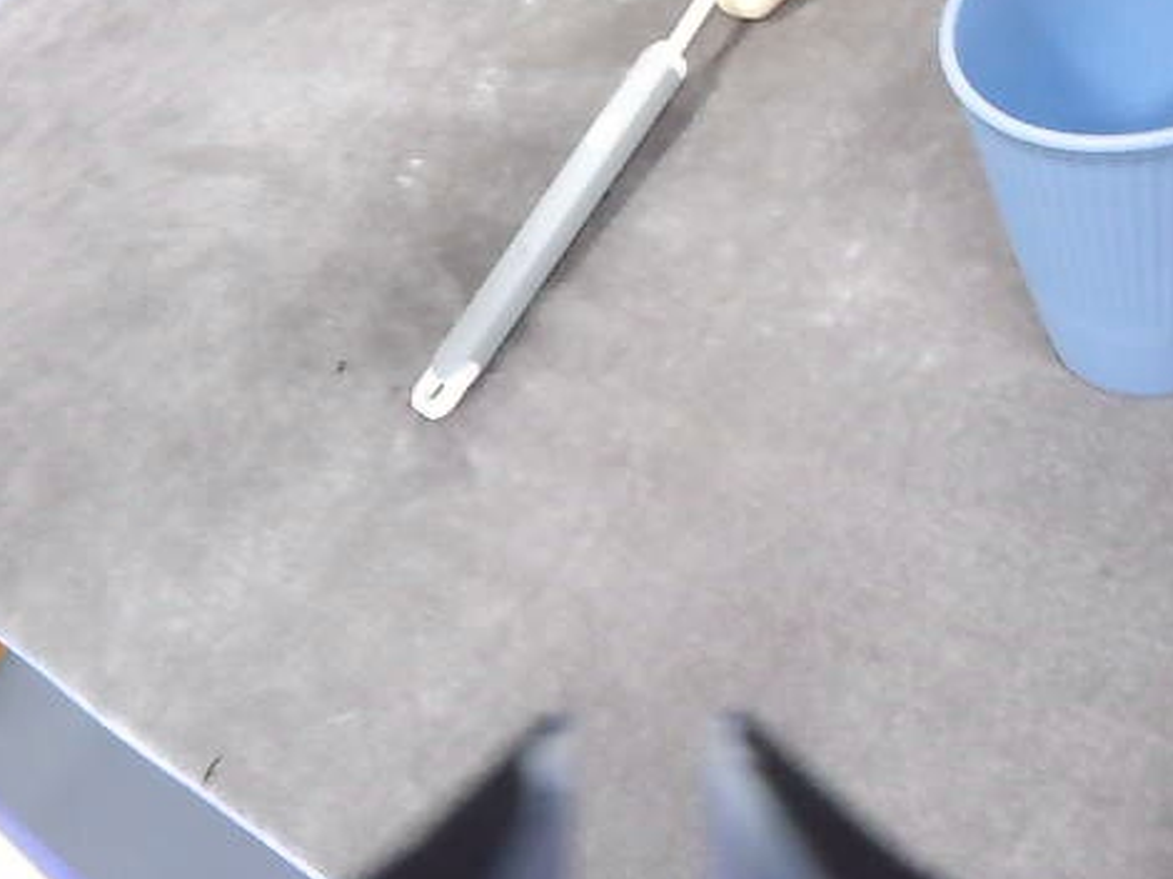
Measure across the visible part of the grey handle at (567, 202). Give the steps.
Actual span ≈ 16.1 cm
Endpoints: (422, 414), (673, 50)
Span in pixels = √((673 − 422)² + (414 − 50)²) = 442 px
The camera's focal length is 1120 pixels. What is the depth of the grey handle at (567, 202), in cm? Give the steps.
Depth = focal length × actual span ÷ span in pixels = 1120 × 16.1 ÷ 442 = 40.8 cm
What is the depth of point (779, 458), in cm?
33.7
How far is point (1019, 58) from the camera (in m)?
0.266
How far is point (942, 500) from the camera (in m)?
0.311
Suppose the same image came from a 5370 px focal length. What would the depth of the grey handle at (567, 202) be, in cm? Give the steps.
Depth = focal length × actual span ÷ span in pixels = 5370 × 16.1 ÷ 442 = 195.6 cm
